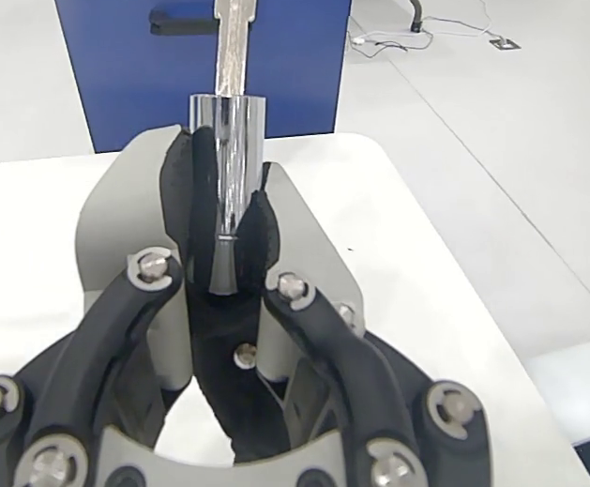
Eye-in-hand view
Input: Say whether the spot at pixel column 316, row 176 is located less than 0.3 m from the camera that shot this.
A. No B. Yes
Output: A
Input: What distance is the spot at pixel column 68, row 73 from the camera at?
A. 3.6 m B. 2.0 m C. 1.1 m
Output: B
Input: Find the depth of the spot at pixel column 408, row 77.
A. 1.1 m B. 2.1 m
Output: B
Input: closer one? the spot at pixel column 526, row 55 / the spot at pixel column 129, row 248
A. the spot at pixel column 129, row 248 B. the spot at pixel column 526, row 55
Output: A
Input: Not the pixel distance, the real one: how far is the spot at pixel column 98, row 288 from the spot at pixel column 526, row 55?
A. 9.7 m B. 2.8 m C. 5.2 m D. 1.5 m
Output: B
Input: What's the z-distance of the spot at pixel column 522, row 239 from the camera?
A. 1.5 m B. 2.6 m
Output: A
